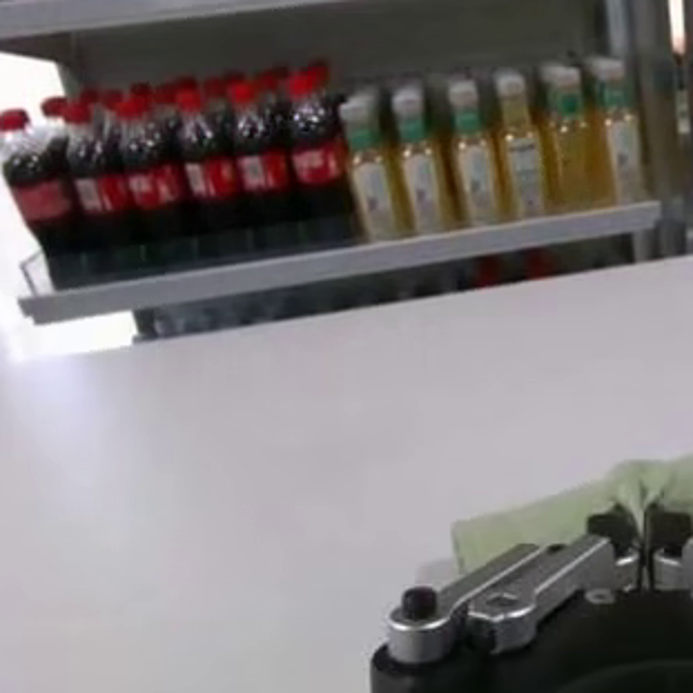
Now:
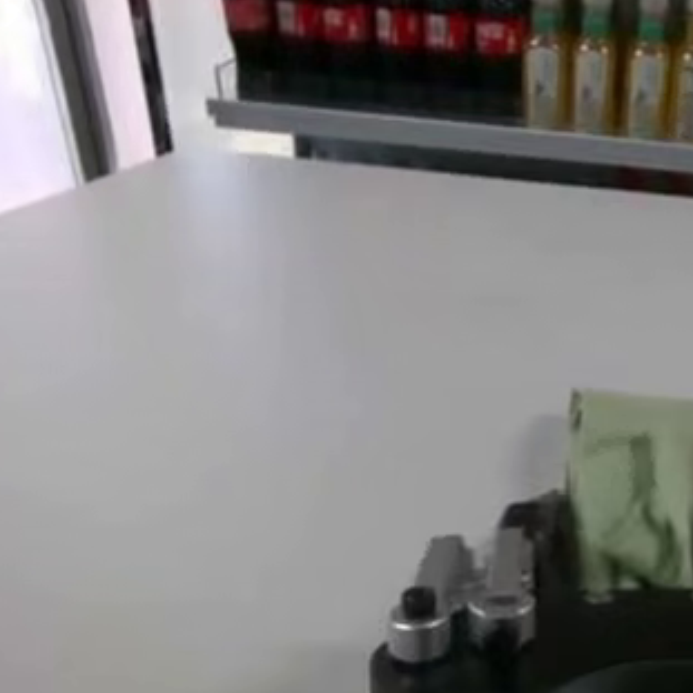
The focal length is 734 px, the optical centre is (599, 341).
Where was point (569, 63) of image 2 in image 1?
[396, 171]
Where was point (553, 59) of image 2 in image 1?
[379, 171]
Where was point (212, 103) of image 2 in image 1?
[26, 302]
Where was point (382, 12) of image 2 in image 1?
[191, 167]
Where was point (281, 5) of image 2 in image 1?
[80, 184]
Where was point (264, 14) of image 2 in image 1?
[62, 198]
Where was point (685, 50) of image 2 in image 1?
[505, 132]
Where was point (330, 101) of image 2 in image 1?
[158, 267]
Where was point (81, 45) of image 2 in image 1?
out of view
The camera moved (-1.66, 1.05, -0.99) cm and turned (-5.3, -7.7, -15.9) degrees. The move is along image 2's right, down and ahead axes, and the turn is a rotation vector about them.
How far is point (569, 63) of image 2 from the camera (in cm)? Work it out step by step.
In image 1: (396, 171)
Lens distortion: small
Corrected for the turn = (396, 171) rotated by (5.3, 7.7, 15.9) degrees = (557, 67)
Shift in x = 557 - 569 = -12 px
Pixels from centre = 557 - 599 = -42 px
Depth = (focal length · move right - pixels from centre · move ahead) / shift = (734 · (-1.66) - (-42) · (-0.99)) / (-12) = (-1218.44 - 41.58) / (-12) = -1260.02 / (-12) = 105.0 cm
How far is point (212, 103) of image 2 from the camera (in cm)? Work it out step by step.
In image 1: (26, 302)
Lens distortion: too large to triangulate
Depth by eye ≈ 107.2 cm
